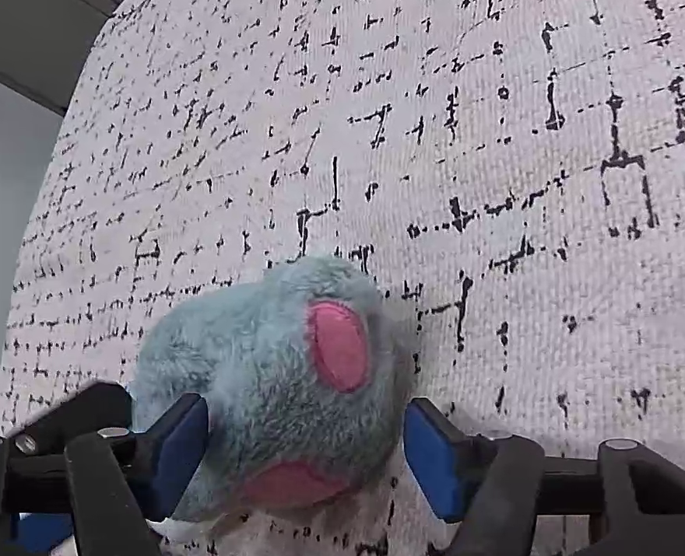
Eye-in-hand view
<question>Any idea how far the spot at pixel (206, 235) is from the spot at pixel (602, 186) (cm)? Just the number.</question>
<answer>20.7</answer>
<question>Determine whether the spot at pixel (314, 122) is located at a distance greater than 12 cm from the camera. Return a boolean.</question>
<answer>True</answer>
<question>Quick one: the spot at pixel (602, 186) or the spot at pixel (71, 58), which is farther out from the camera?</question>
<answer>spot at pixel (71, 58)</answer>
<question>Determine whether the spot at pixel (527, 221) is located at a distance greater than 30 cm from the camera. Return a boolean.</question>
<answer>False</answer>
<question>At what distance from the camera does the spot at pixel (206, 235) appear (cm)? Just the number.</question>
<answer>30.0</answer>
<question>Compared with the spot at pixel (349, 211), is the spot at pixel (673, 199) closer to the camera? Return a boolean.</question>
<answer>True</answer>
